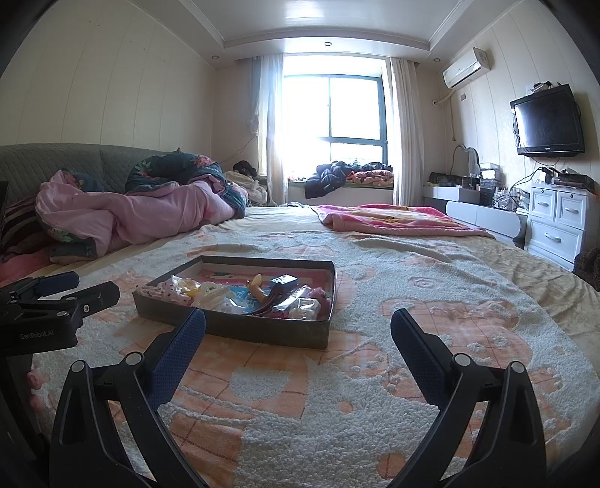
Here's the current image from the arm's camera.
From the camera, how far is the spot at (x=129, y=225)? 70.7 centimetres
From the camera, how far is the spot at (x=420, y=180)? 263.9 centimetres
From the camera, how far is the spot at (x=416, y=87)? 229.0 centimetres
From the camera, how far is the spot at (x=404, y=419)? 13.4 centimetres
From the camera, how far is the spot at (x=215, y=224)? 116.1 centimetres
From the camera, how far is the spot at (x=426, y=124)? 247.8 centimetres
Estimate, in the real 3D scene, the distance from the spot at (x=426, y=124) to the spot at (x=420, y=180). 83.3 centimetres
